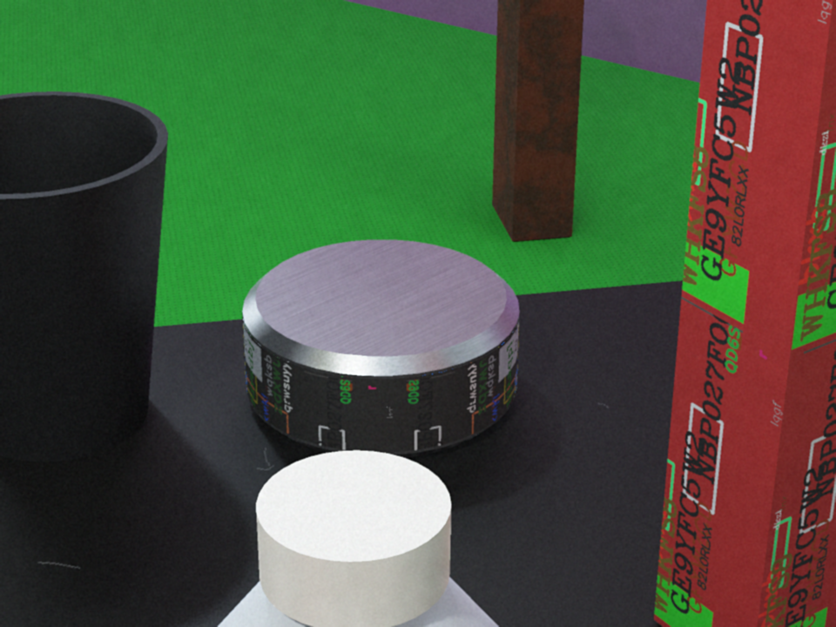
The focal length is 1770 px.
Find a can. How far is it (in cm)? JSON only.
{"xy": [380, 347], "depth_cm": 51.3}
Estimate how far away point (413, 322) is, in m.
0.527
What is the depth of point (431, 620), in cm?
27.4
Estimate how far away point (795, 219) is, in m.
0.375
